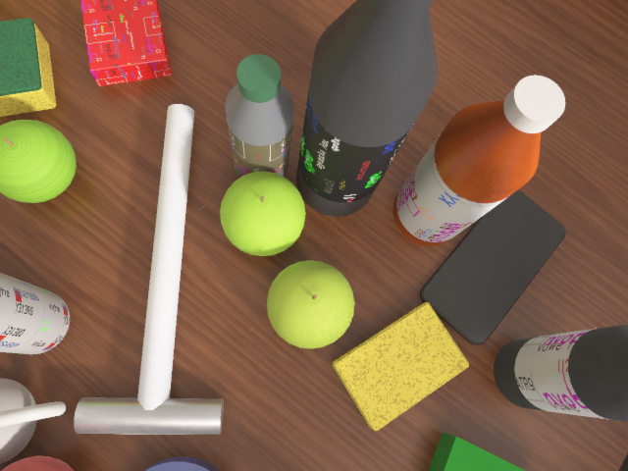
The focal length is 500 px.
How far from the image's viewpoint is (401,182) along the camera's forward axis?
0.486 metres

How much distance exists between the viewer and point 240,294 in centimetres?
44.3

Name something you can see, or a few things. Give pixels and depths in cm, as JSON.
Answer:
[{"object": "mug", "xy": [25, 431], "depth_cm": 38.3}, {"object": "phone", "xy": [493, 267], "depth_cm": 46.2}, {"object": "sponge", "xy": [399, 366], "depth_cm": 41.4}, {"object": "bottle", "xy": [477, 162], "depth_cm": 32.1}]

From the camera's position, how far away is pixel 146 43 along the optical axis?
0.471 metres

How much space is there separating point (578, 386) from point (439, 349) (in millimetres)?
117

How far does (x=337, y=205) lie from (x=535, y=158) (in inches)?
6.73

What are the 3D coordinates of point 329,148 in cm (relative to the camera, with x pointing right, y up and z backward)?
(1.0, 6.0, -34.5)

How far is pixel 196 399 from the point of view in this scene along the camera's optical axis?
1.314 ft

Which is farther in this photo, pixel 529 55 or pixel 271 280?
pixel 529 55

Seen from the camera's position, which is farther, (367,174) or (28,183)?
(28,183)

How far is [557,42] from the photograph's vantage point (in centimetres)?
54.7

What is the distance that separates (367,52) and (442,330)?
25.4 centimetres

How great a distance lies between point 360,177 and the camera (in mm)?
377

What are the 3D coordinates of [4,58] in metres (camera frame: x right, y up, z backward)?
(-0.274, 0.157, -0.441)

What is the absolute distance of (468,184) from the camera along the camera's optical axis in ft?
1.093

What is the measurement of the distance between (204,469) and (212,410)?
0.043 metres

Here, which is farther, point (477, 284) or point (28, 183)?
point (477, 284)

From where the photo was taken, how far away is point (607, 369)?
301 millimetres
